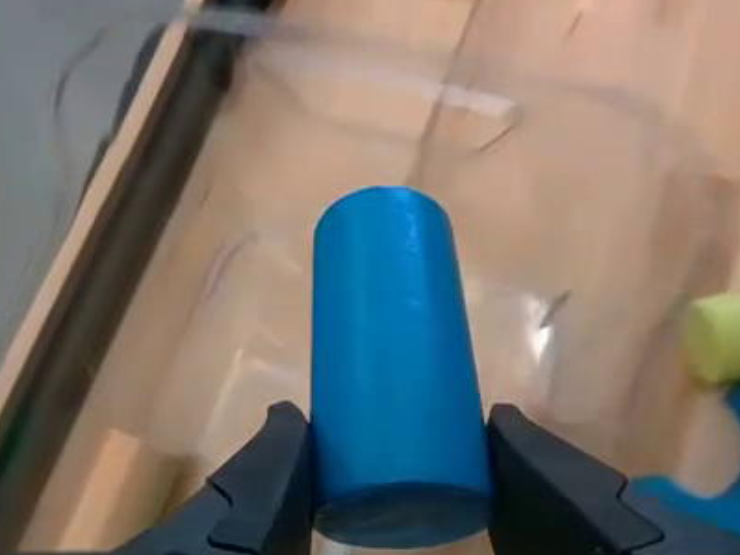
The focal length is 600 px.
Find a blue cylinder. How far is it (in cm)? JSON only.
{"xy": [403, 492], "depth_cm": 8.5}
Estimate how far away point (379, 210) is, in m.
0.11
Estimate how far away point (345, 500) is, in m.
0.09
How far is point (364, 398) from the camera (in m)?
0.09
